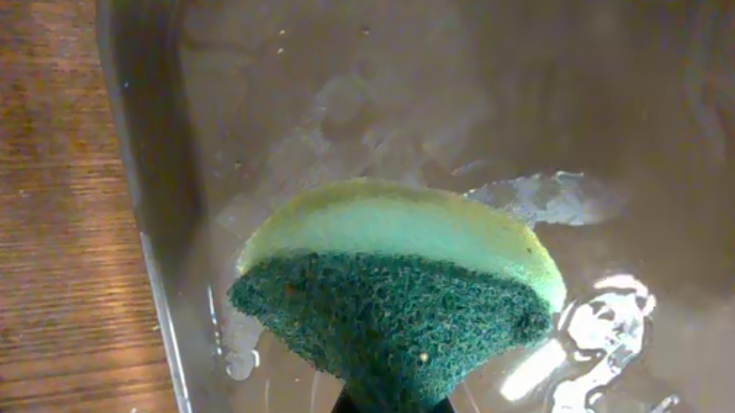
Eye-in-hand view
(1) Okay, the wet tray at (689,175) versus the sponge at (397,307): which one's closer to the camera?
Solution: The sponge, it seems.
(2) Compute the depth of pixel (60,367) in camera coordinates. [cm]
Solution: 17.0cm from the camera.
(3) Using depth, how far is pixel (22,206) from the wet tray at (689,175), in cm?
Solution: About 23.6cm apart.
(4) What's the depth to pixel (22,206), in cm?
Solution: The depth is 15.3cm.
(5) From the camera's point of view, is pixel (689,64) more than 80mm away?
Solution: yep
